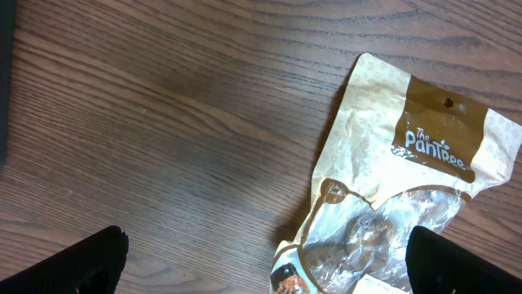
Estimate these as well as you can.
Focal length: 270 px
If you faced the camera, which of your ears, left or right, would be farther from the brown header at pixel (x=439, y=130)? -> right
If the beige snack pouch at pixel (x=421, y=148) were slid left in the camera's view with the gripper held still, would the two get closer? -> yes
